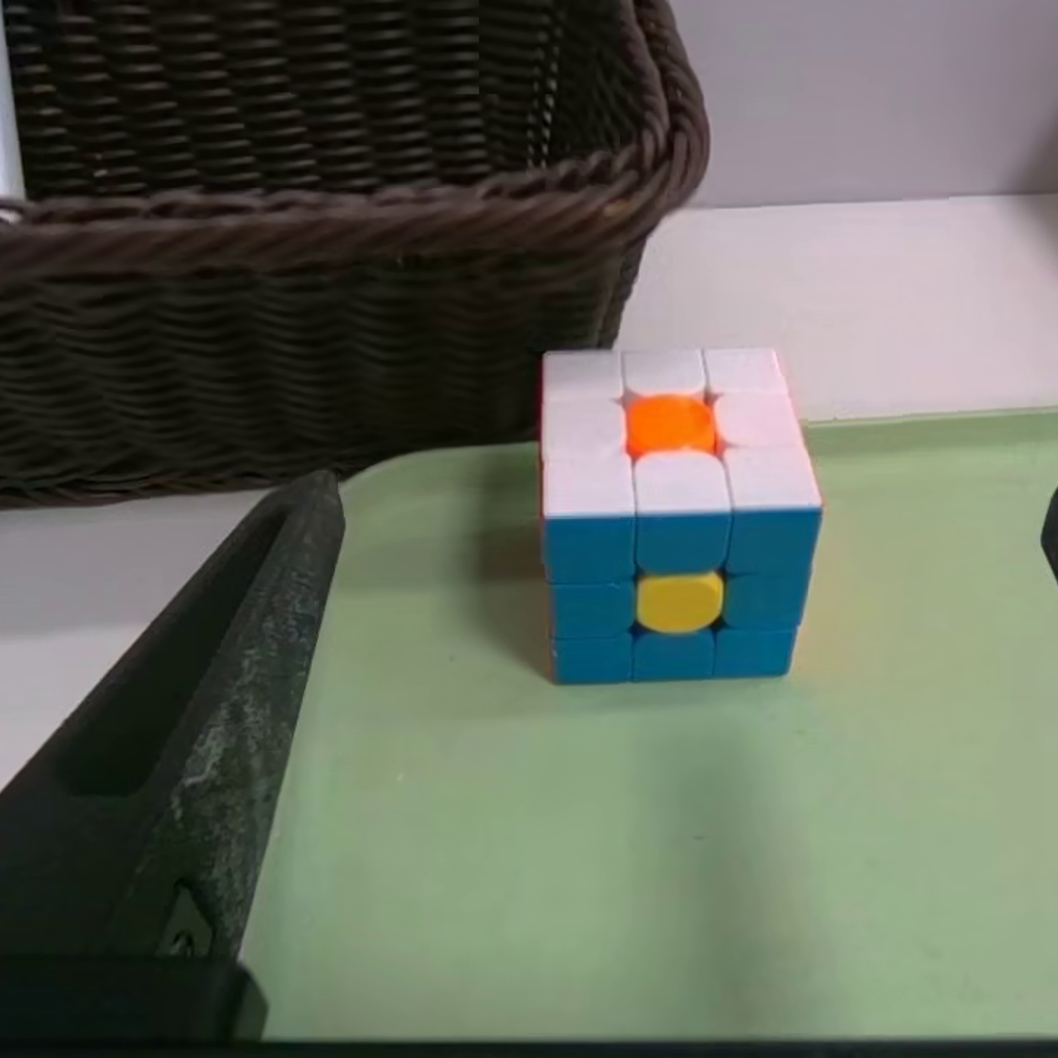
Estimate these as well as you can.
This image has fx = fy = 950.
Depth reading at the cube @ (678, 515), in inches?

7.3 inches

Set the gripper width for the cube @ (678, 515): how wide is it, in inches?

2.2 inches

